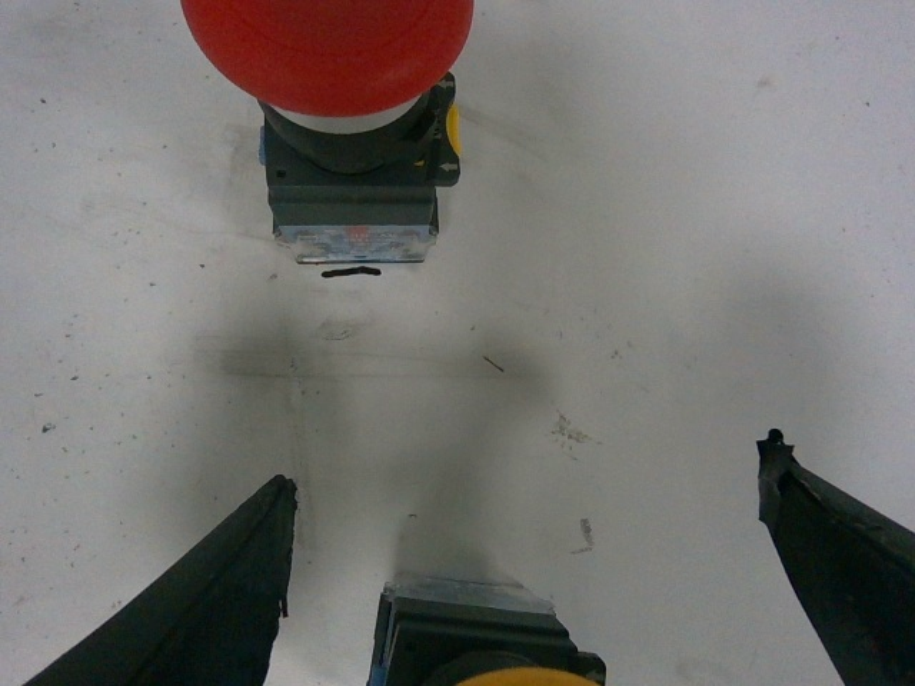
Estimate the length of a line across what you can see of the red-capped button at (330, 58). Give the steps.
Physical size ≈ 3.2 cm
Opposite edges: (209, 58), (456, 58)
Size in the image = 456 − 209 = 247 px
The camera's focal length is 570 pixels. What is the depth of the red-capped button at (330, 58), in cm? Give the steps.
Distance = focal length × physical size / size in the image = 570 × 3.2 / 247 = 7.4 cm
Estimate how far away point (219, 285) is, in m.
0.141
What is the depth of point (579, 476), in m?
0.141
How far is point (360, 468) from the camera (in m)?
0.136
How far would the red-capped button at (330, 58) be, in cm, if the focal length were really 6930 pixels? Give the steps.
Distance = focal length × physical size / size in the image = 6930 × 3.2 / 247 = 89.8 cm
